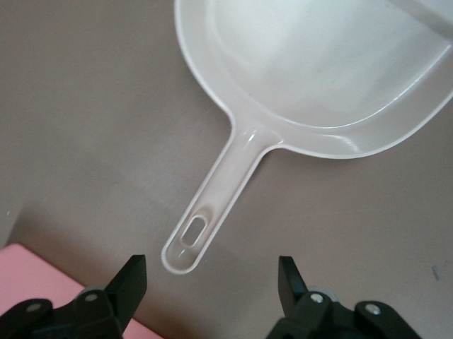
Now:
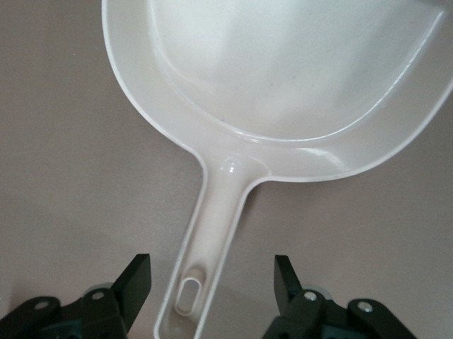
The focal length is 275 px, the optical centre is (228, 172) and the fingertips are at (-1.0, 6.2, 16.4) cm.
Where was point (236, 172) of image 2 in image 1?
[256, 138]
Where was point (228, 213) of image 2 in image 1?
[242, 169]
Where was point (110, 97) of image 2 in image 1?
[157, 51]
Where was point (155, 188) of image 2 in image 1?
[176, 141]
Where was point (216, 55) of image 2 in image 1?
[259, 38]
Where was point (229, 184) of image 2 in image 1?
[248, 147]
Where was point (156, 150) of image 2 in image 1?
[186, 108]
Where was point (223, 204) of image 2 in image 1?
[240, 161]
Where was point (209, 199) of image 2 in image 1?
[229, 155]
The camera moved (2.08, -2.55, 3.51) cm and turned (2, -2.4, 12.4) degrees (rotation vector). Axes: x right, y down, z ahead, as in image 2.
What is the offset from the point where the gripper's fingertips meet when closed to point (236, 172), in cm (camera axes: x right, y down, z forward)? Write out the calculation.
Match in image 1: (256, 138)
Lens distortion: small
Corrected for the turn = (256, 138) rotated by (-2, 2.4, -12.4) degrees = (261, 141)
Shift in y = 141 - 172 = -31 px
Pixels from centre = 141 - 172 = -31 px
Depth = (focal length × move down - pixels from centre × move ahead) / shift = (275 × (-2.55) - (-31) × 3.51) / (-31) = (-701.25 - (-108.81)) / (-31) = -592.44 / (-31) = 19.1 cm
Right of the camera = (x - centre x) × depth / focal length = (236 - 228) × 19.1 / 275 = 0.6 cm
Down from the camera = (y - centre y) × depth / focal length = (172 - 172) × 19.1 / 275 = 0.0 cm
Offset = (right, down, depth) - fingertips = (0.6, 0.0, 19.1) - (-1.0, 6.2, 16.4) = (1.6, -6.2, 2.7) cm
If I closed now, would that point be between the fingertips? no
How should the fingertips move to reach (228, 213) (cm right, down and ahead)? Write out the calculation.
Match in image 1: (242, 169)
Lens distortion: small
Corrected for the turn = (242, 169) rotated by (-2, 2.4, -12.4) degrees = (254, 174)
Shift in y = 174 - 213 = -39 px
Pixels from centre = 174 - 172 = 2 px
Depth = (focal length × move down - pixels from centre × move ahead) / shift = (275 × (-2.55) - 2 × 3.51) / (-39) = (-701.25 - 7.02) / (-39) = -708.27 / (-39) = 18.2 cm
Right of the camera = (x - centre x) × depth / focal length = (228 - 228) × 18.2 / 275 = 0.0 cm
Down from the camera = (y - centre y) × depth / focal length = (213 - 172) × 18.2 / 275 = 2.7 cm
Offset = (right, down, depth) - fingertips = (0.0, 2.7, 18.2) - (-1.0, 6.2, 16.4) = (1.0, -3.5, 1.8) cm
If I closed now, would that point be between the fingertips? no
